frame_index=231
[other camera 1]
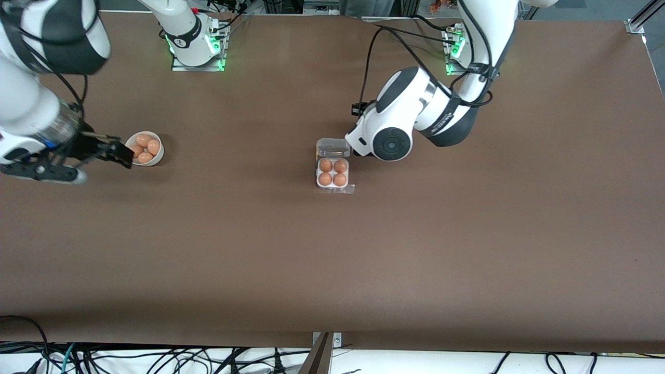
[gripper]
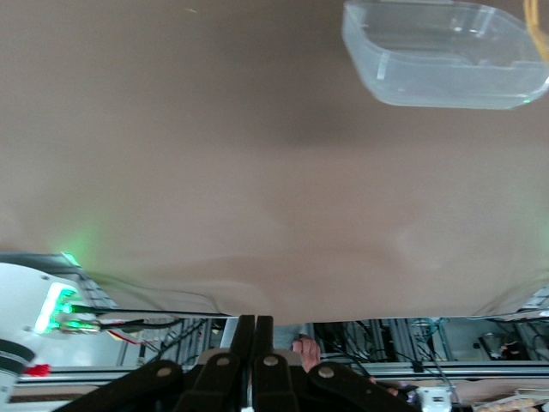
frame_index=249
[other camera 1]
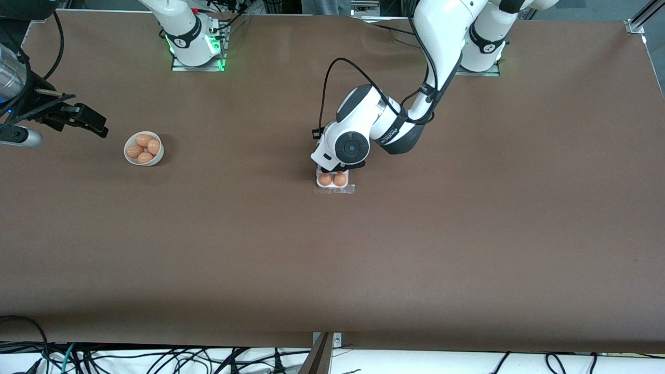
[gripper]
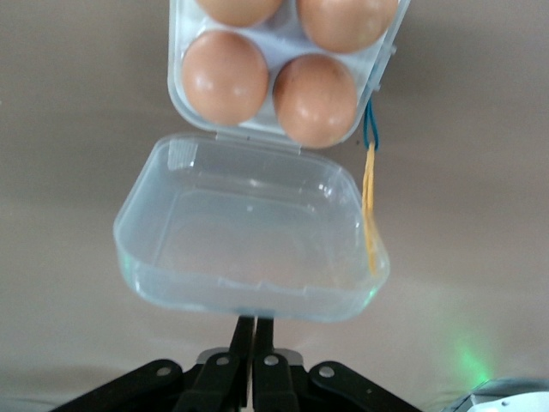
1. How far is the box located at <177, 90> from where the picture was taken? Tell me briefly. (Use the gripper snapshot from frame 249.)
About 175 mm from the camera.
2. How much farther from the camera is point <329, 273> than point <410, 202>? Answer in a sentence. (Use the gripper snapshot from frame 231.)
The gap is 141 mm.
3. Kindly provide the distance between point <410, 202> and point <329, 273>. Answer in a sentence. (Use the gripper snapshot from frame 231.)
It's about 201 mm.
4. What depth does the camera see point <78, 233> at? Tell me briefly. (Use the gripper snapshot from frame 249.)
Estimated at 266 mm.
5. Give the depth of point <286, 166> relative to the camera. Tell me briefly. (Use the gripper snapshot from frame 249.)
Roughly 202 mm from the viewpoint.
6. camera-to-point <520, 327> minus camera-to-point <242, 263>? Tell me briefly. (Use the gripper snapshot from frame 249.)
Around 205 mm, I think.
